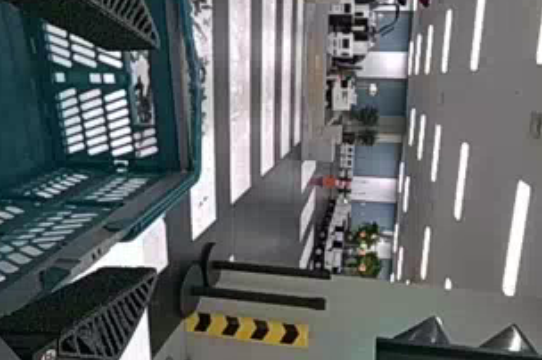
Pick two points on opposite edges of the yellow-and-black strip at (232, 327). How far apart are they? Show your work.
Actual span ≈ 77.8 cm
Opposite edges: (187, 322), (308, 337)
Apparent span = √((308 − 187)² + (337 − 322)²) = 122 px
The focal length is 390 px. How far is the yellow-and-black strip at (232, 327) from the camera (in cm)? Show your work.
Distance = focal length × actual span / apparent span = 390 × 77.8 / 122 = 248.7 cm
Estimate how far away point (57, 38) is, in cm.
36.5
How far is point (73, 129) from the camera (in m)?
0.39
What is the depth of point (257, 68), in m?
3.70
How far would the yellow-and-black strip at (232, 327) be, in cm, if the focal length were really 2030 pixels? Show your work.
Distance = focal length × actual span / apparent span = 2030 × 77.8 / 122 = 1294.5 cm
